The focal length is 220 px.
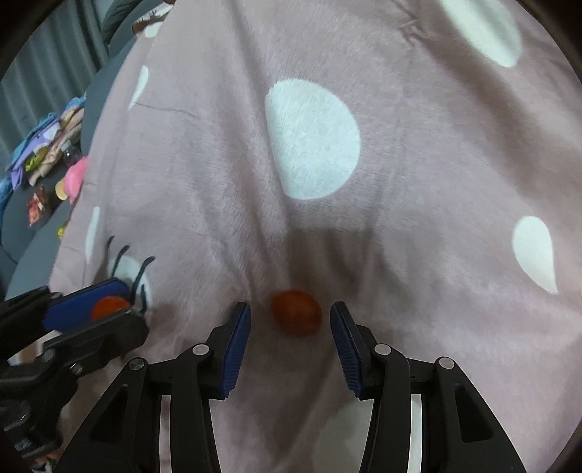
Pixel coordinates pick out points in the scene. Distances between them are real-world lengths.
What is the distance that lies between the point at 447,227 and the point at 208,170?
0.150 m

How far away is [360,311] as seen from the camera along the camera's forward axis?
12.5cm

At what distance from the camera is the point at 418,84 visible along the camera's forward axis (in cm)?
9.8

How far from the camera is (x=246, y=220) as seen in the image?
131 mm

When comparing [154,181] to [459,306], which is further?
[154,181]

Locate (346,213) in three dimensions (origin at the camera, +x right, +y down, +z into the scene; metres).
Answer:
(0.032, -0.020, 0.122)

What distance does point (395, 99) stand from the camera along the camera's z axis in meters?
0.108

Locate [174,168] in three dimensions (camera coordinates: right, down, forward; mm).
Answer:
(-77, -54, 128)

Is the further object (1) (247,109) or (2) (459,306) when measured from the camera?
(1) (247,109)

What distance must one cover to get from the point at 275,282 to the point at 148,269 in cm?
7.7

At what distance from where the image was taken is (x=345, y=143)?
116 mm

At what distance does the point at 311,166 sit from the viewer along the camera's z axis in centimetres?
12.1

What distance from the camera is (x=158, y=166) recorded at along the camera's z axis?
128mm

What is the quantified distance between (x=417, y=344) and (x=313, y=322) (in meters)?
0.067

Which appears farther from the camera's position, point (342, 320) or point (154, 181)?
point (154, 181)

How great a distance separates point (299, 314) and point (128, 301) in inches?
3.84

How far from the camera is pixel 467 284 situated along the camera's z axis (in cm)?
9.7

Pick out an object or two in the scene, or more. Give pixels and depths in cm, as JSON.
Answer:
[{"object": "pink dotted blanket", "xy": [418, 164], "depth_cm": 11.3}]
